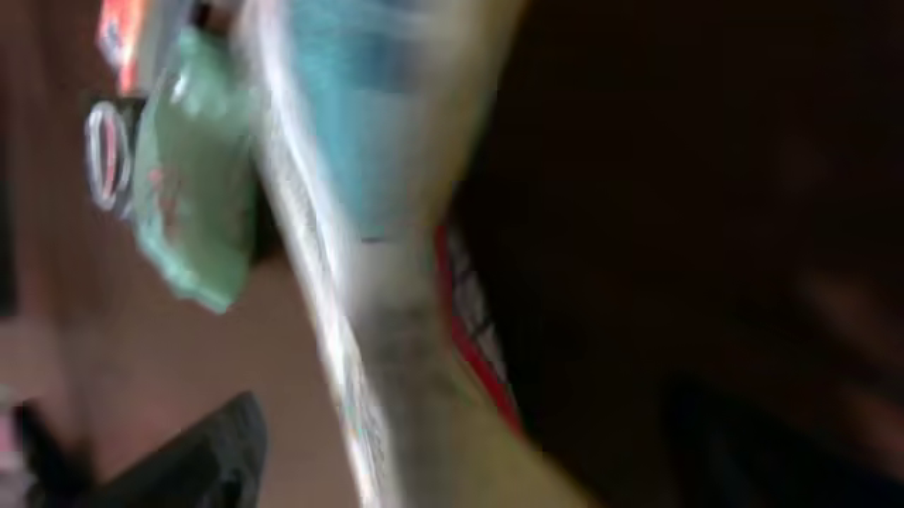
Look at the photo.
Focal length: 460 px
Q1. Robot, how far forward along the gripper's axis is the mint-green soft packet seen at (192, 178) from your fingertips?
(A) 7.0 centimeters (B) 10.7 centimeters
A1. (B)

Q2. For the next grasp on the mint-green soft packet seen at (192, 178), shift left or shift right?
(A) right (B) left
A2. (B)

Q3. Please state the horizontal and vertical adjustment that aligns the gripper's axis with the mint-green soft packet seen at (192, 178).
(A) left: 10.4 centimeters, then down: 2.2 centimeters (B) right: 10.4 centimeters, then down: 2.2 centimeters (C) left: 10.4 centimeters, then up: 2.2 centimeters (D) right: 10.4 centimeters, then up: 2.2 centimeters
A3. (C)

